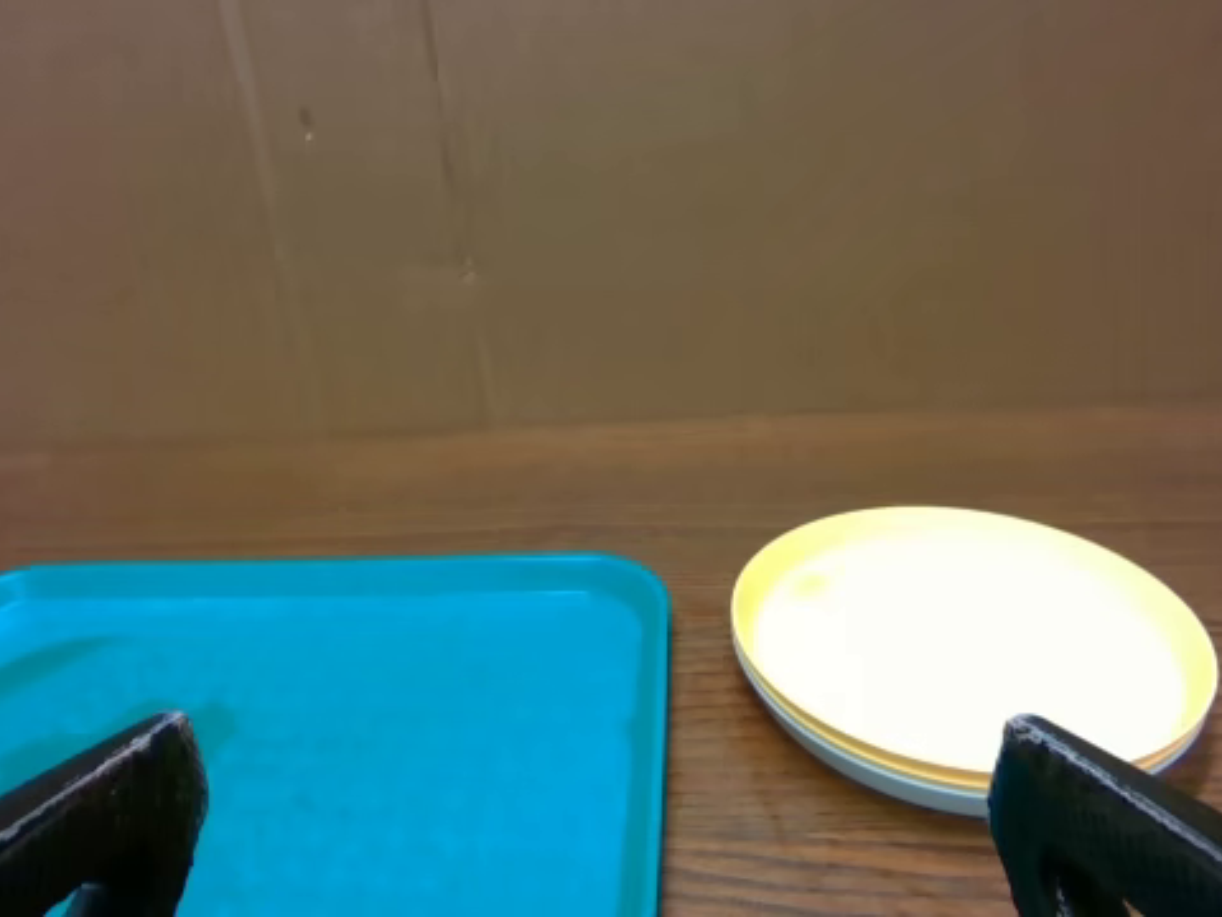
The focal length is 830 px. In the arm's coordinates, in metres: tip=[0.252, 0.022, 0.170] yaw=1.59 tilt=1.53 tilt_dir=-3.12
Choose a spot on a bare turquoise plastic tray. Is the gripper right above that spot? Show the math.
Bare turquoise plastic tray: at (423, 696)
Spot straight below the gripper: below the picture
Error right in the picture ≈ -0.096 m
Error up in the picture ≈ 0.218 m
Picture right, in the arm's axes = (cos(yaw), sin(yaw)) = (cos(1.59), sin(1.59)) = (-0.019, 1.000)
Picture up, in the arm's axes = (-sin(yaw), cos(yaw)) = (-1.000, -0.019)
Move = error right * picture right + error up * picture up = -0.096 * (-0.019, 1.000) + 0.218 * (-1.000, -0.019) = (-0.216, -0.100) m
New position = tip + move = (0.252, 0.022) + (-0.216, -0.100) = (0.036, -0.078) m
Length of the move = sqrt((-0.216)^2 + (-0.100)^2) = 0.238 m
Lined up (within 0.02 m)? 0.238 >= 0.02, so no
